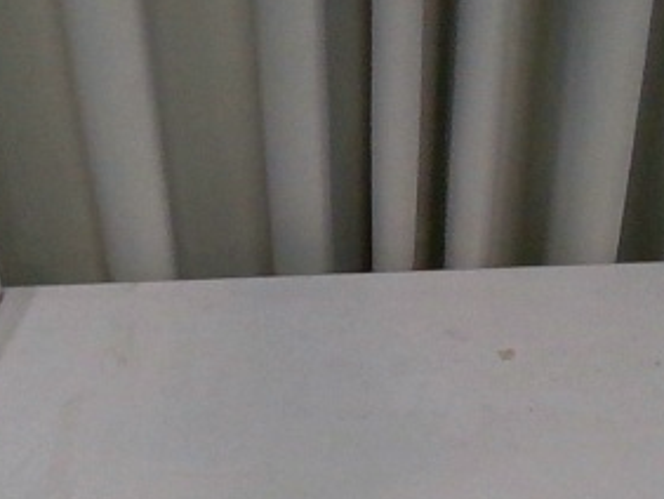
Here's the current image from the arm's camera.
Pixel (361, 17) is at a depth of 54 centimeters.
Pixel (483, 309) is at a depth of 51 centimeters.
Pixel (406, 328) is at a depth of 50 centimeters.
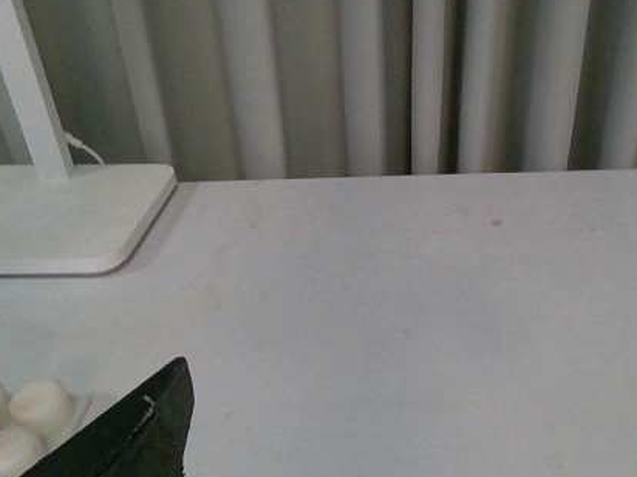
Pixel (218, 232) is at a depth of 50 centimeters.
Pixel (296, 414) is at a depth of 33 centimeters.
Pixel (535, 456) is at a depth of 29 centimeters.
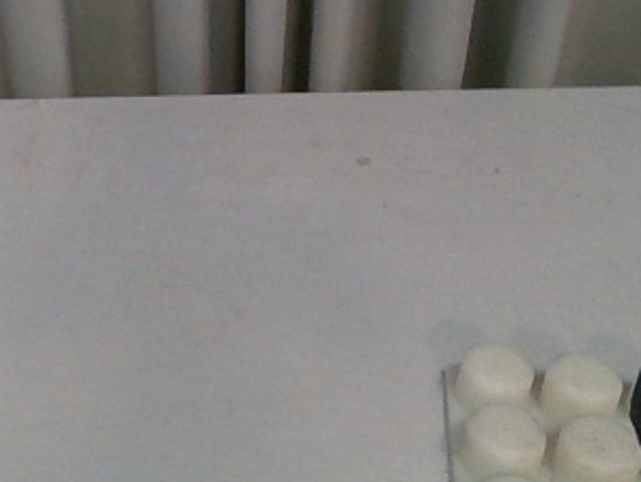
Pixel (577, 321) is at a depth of 40 centimeters.
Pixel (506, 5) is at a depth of 61 centimeters.
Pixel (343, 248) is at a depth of 43 centimeters.
